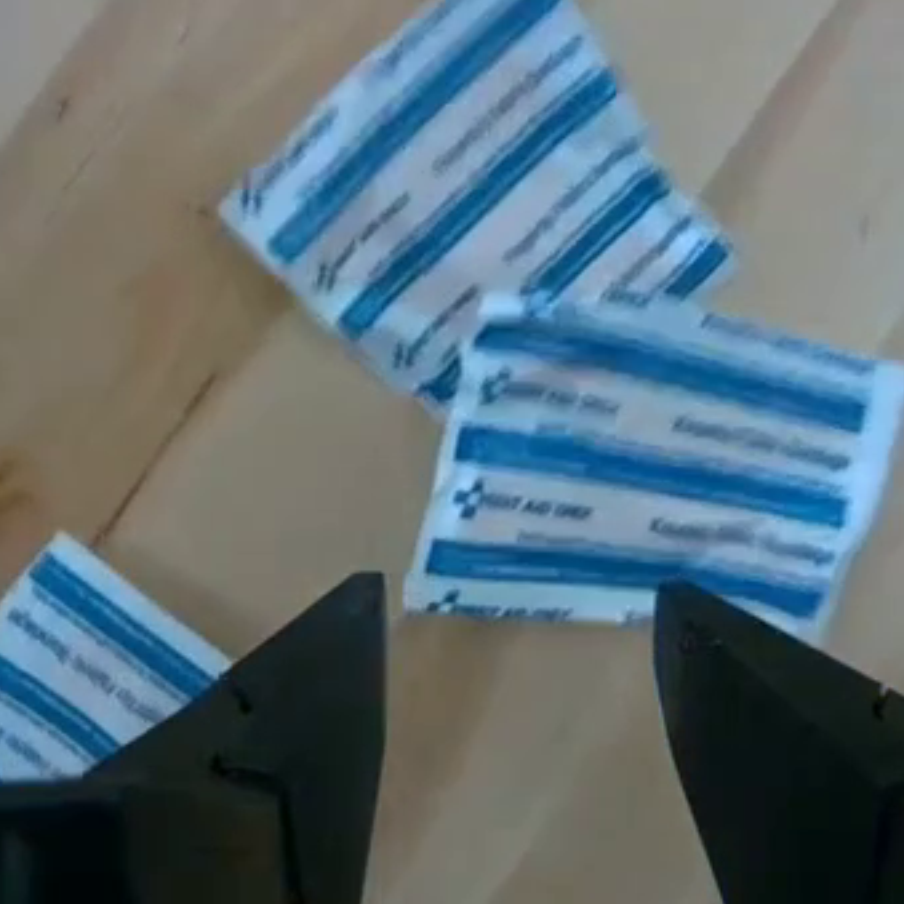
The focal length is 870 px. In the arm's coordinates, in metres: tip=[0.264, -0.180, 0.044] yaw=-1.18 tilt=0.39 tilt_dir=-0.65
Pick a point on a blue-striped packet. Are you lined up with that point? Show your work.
Blue-striped packet: pixel (465, 180)
Spot straight below the gripper: (452, 555)
Offset right in the picture ~ 0.002 m
Offset up in the picture ~ 0.058 m
Picture right, in the arm's axes = (cos(yaw), sin(yaw)) = (cos(-1.18), sin(-1.18)) = (0.381, -0.925)
Picture up, in the arm's axes = (-sin(yaw), cos(yaw)) = (0.925, 0.381)
Move = offset right * picture right + offset up * picture up = 0.002 * (0.381, -0.925) + 0.058 * (0.925, 0.381) = (0.054, 0.020) m
New position = tip + move = (0.264, -0.180) + (0.054, 0.020) = (0.318, -0.160) m
Length of the move = sqrt(0.054**2 + 0.020**2) = 0.058 m
Lined up (within 0.02 m)? 0.058 >= 0.02, so no
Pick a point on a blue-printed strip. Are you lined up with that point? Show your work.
Blue-printed strip: pixel (566, 457)
Spot straight below the gripper: (452, 555)
Offset right in the picture ~ 0.020 m
Offset up in the picture ~ 0.015 m
Picture right, in the arm's axes = (cos(yaw), sin(yaw)) = (cos(-1.18), sin(-1.18)) = (0.381, -0.925)
Picture up, in the arm's axes = (-sin(yaw), cos(yaw)) = (0.925, 0.381)
Move = offset right * picture right + offset up * picture up = 0.020 * (0.381, -0.925) + 0.015 * (0.925, 0.381) = (0.021, -0.013) m
New position = tip + move = (0.264, -0.180) + (0.021, -0.013) = (0.285, -0.193) m
Length of the move = sqrt(0.021**2 + (-0.013)**2) = 0.025 m
Lined up (within 0.02 m)? 0.025 >= 0.02, so no
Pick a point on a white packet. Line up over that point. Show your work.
White packet: pixel (668, 444)
Spot straight below the gripper: (452, 555)
Offset right in the picture ~ 0.039 m
Offset up in the picture ~ 0.016 m
Picture right, in the arm's axes = (cos(yaw), sin(yaw)) = (cos(-1.18), sin(-1.18)) = (0.381, -0.925)
Picture up, in the arm's axes = (-sin(yaw), cos(yaw)) = (0.925, 0.381)
Move = offset right * picture right + offset up * picture up = 0.039 * (0.381, -0.925) + 0.016 * (0.925, 0.381) = (0.030, -0.030) m
New position = tip + move = (0.264, -0.180) + (0.030, -0.030) = (0.294, -0.210) m
Length of the move = sqrt(0.030**2 + (-0.030)**2) = 0.042 m
Lined up already (within 0.02 m)? 0.042 >= 0.02, so no
